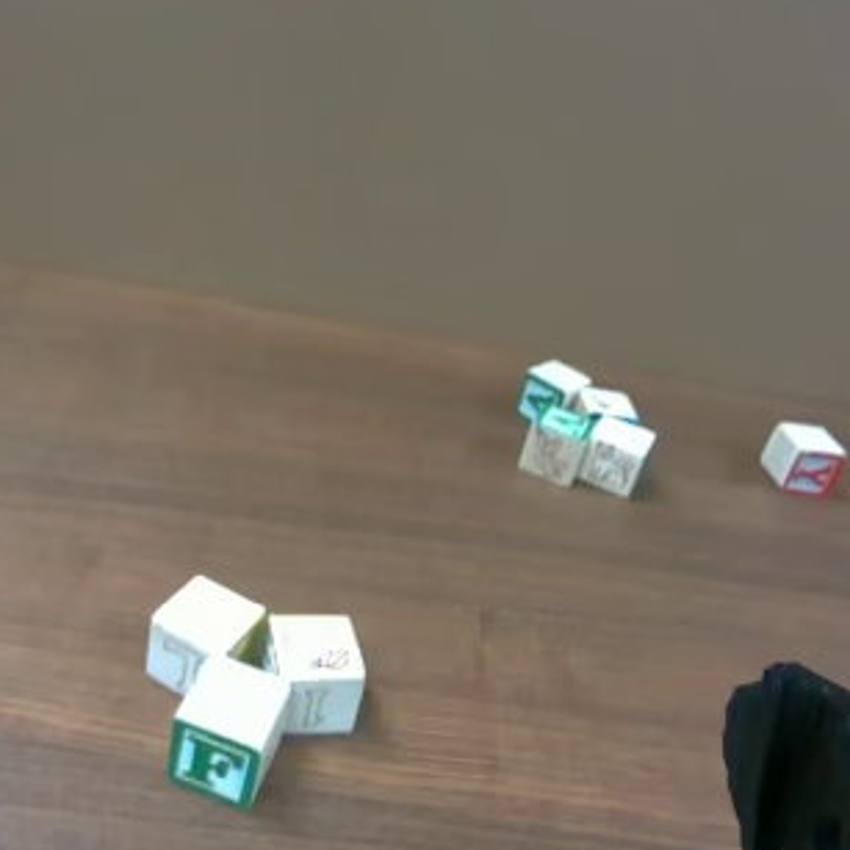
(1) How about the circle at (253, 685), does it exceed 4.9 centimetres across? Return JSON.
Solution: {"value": false}
